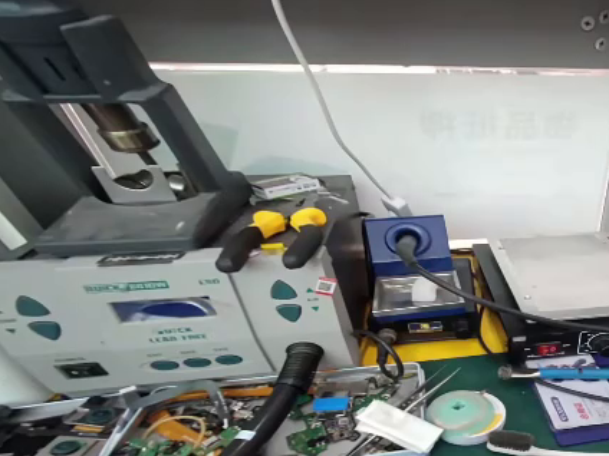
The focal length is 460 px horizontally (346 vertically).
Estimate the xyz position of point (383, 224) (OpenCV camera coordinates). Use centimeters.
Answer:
(6.3, -0.7, 41.7)

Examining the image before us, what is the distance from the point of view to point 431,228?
0.404 metres

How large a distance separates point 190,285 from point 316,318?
0.073 m

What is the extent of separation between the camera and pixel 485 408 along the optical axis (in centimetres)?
25.3

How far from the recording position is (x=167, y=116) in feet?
1.129

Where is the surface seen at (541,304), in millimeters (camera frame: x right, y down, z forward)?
(167, 70, 314)

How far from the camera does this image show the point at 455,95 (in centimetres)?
47.7

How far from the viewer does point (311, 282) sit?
0.309m

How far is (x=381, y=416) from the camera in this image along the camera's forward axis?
0.265 meters

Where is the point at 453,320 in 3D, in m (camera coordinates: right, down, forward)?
(0.109, 0.095, 0.358)

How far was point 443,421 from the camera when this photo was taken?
0.256 m

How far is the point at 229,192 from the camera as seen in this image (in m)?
0.391

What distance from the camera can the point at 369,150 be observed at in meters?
0.512
